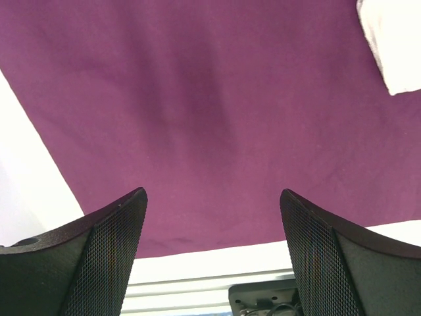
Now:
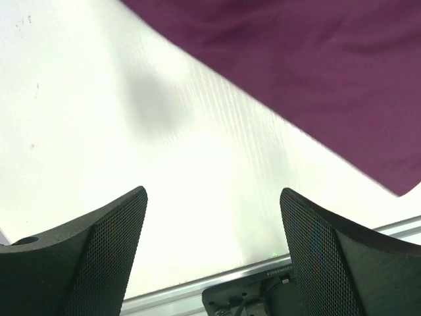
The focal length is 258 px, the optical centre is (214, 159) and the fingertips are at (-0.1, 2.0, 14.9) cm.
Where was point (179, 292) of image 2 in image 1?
[205, 284]
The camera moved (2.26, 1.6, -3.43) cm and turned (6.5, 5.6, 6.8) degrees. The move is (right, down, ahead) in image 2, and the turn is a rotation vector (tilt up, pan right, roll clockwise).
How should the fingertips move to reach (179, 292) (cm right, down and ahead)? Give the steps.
In image 1: (205, 284)
Lens distortion: small
Corrected for the turn = (205, 284) rotated by (-6.5, -5.6, -6.8) degrees = (196, 325)
Disparity in y = 325 - 292 = 33 px
Pixels from centre = 325 - 159 = 166 px
Depth = (focal length · move down - pixels from centre · move ahead) / disparity = (258 · 1.6 - 166 · (-3.43)) / 33 = (412.8 - (-569.38)) / 33 = 982.18 / 33 = 29.8 cm
Right of the camera ≈ -4.2 cm
Down from the camera ≈ 15.5 cm
Offset = (right, down, depth) - fingertips = (-4.2, 15.5, 29.8) - (-0.1, 2.0, 14.9) = (-4.1, 13.5, 14.9) cm
Between the fingers? no
